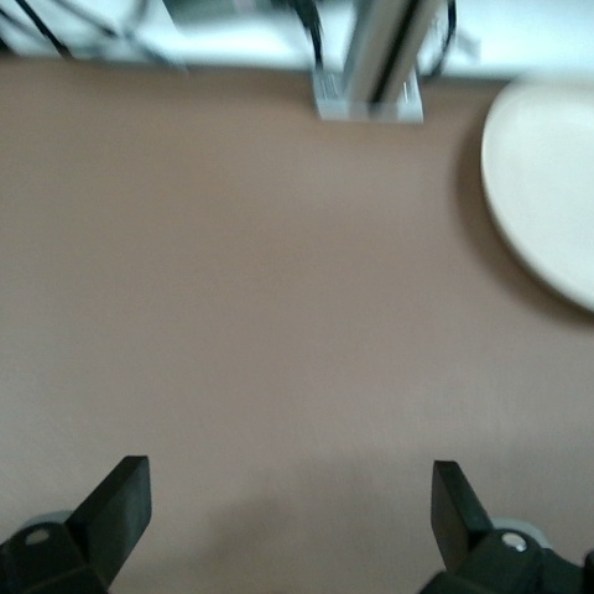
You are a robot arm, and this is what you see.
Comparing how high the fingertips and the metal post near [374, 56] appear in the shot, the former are lower.
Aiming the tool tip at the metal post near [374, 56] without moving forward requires 4.4 cm to the right and 20.7 cm up.
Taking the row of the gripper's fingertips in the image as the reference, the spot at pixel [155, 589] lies below it.
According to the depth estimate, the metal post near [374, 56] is 30.7 cm from the camera.
